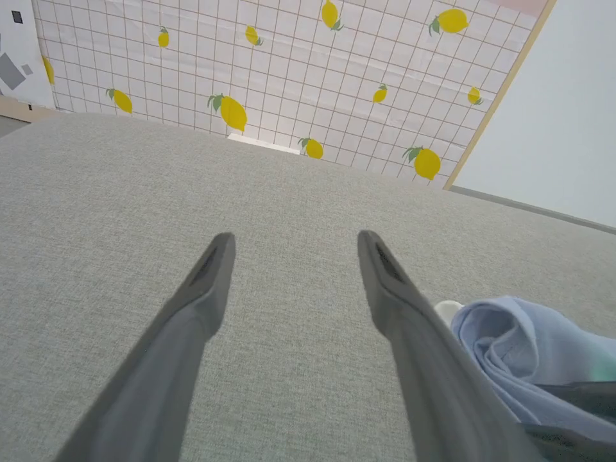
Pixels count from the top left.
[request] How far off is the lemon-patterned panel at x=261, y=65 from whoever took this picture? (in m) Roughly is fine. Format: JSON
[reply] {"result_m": 0.79}
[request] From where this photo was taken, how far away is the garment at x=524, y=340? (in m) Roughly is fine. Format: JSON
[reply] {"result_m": 0.21}
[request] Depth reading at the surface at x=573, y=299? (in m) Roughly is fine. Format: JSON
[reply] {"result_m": 0.31}
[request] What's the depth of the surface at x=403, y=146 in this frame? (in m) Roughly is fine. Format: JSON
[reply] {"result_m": 0.90}
